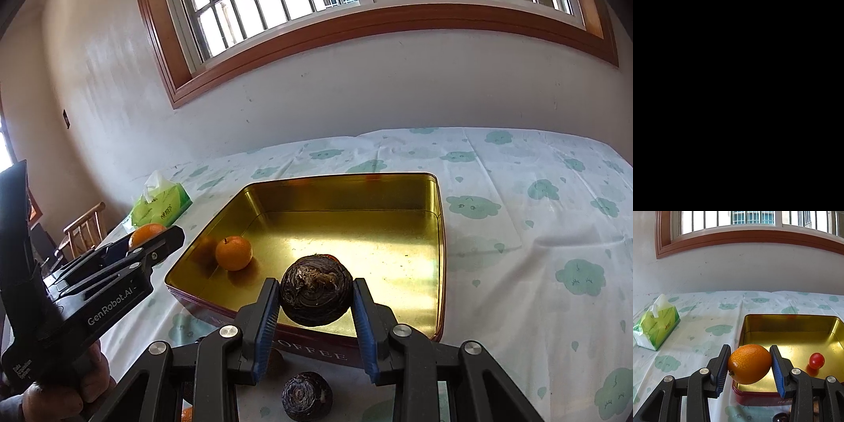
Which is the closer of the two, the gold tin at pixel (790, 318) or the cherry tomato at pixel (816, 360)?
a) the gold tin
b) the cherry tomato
b
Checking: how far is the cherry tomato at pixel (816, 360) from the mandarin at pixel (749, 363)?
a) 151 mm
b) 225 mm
a
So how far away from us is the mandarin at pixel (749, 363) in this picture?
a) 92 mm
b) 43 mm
a
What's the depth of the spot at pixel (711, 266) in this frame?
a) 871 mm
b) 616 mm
b
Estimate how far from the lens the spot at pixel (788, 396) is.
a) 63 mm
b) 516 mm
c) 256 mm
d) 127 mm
a
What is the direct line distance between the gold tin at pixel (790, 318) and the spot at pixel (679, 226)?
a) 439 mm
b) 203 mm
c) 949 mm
c
